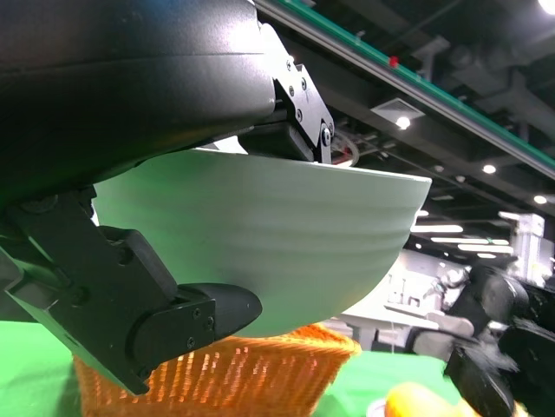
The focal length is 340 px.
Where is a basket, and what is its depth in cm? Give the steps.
Pixel: (225, 374)
Opposite edges: (81, 403), (341, 366)
Size in the image = √((341 - 81)² + (403 - 366)²) = 263 px
Actual size ≈ 23.7 cm
Depth = focal length · actual size / size in the image = 340 · 23.7 / 263 = 30.6 cm
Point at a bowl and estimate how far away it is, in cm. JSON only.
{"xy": [286, 234], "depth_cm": 11.2}
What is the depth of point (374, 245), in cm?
12.6
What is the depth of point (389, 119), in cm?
409.9
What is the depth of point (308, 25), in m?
2.984
